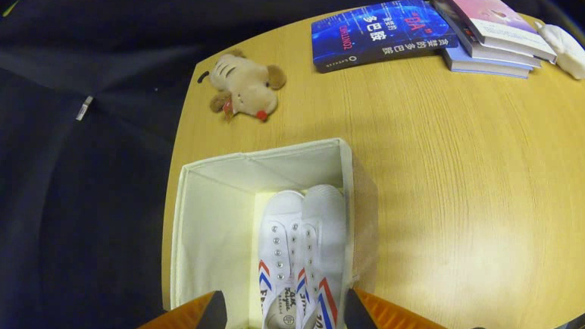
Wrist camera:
the plush dog at (x=246, y=86) camera distance: 47 cm
the open cream fabric storage box at (x=195, y=235) camera distance: 29 cm
the blue book at (x=382, y=32) camera distance: 37 cm
the point at (x=468, y=81) camera distance: 32 cm
the point at (x=123, y=75) camera distance: 73 cm
